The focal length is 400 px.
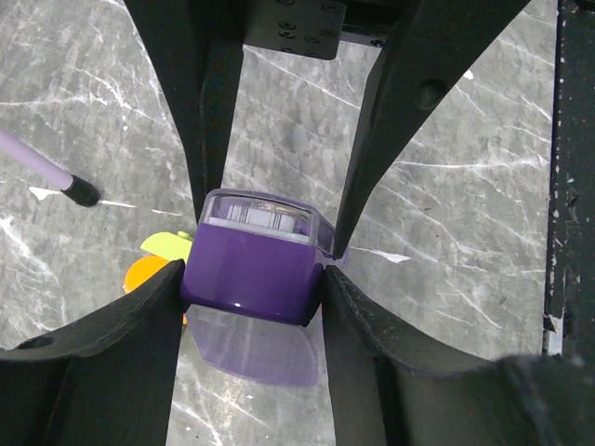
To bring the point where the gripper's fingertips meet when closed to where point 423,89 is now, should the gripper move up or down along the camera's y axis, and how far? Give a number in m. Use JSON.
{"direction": "up", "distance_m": 0.054}

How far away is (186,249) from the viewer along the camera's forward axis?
287mm

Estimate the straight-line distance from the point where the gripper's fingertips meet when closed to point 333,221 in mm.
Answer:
184

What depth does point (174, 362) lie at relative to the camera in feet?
0.393

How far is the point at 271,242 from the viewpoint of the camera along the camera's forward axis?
120 millimetres

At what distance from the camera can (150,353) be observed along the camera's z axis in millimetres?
94

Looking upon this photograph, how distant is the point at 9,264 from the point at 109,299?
9.3cm

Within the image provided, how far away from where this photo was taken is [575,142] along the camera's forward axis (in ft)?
1.123

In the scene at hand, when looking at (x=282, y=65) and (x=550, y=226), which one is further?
(x=282, y=65)

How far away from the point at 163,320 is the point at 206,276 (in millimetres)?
18

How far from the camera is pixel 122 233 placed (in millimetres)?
323

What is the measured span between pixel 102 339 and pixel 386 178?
0.289 m

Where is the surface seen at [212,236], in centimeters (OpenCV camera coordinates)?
(-2.6, 0.4, 12.1)

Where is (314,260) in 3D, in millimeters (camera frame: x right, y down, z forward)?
(5, 11, 122)

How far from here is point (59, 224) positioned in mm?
325

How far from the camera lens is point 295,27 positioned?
143 millimetres

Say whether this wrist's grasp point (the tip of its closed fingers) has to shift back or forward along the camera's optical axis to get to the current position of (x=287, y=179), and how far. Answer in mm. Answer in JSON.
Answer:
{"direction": "forward", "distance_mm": 187}

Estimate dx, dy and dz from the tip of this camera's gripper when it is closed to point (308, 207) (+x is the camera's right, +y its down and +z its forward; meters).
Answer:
(0.018, -0.023, -0.019)

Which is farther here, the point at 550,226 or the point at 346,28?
the point at 550,226

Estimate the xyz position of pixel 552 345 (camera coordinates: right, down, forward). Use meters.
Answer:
(0.187, 0.090, 0.303)

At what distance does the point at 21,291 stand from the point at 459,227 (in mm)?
356

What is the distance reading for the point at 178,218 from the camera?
32.6 cm

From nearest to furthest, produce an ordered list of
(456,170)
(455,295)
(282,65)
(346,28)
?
(346,28), (455,295), (456,170), (282,65)

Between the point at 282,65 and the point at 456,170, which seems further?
the point at 282,65

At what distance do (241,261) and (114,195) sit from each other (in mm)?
257

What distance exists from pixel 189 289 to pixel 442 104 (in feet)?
1.009

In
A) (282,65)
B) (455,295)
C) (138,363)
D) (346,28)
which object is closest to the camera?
(138,363)
